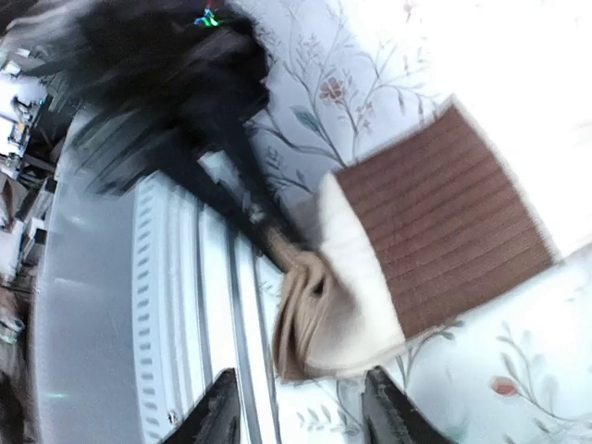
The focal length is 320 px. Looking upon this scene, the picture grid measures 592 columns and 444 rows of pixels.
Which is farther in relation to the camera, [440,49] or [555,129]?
[440,49]

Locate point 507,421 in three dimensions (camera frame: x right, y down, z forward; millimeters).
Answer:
(78, 75, 82)

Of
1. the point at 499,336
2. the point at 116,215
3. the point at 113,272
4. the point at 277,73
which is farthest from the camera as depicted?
the point at 116,215

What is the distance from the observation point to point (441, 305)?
0.107 m

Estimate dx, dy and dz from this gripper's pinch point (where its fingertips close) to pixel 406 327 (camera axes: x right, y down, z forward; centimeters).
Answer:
(4.1, -1.1, 1.8)

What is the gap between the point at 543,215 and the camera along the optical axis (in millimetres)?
99

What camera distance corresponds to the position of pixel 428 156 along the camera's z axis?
13.2cm

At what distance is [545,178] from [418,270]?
6.8 centimetres

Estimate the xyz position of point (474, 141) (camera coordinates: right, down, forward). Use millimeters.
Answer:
(79, -35, 123)

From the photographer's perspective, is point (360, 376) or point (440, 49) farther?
point (440, 49)

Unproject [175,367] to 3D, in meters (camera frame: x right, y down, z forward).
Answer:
(-0.079, 0.095, 0.177)

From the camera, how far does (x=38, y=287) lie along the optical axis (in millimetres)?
429

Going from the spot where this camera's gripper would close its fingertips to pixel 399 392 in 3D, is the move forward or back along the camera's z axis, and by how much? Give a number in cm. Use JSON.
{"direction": "back", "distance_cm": 2.0}

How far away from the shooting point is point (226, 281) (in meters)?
0.177

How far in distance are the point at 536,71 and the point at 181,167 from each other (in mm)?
172

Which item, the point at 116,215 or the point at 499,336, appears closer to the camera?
the point at 499,336

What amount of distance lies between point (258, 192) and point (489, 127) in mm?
108

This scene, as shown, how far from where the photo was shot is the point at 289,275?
0.429 feet

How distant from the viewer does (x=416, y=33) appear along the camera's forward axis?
159mm

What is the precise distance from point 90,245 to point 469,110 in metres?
0.377

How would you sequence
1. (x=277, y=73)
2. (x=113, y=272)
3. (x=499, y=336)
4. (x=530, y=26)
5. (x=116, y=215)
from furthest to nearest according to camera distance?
(x=116, y=215)
(x=113, y=272)
(x=277, y=73)
(x=530, y=26)
(x=499, y=336)

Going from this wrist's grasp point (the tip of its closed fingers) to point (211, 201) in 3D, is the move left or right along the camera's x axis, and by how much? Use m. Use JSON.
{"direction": "left", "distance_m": 0.035}

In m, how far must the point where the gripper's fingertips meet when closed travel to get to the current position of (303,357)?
0.020

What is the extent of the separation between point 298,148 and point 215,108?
0.243ft

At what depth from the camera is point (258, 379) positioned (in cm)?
14.6

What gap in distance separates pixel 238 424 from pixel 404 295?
0.078 m

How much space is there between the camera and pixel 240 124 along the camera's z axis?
0.117 m
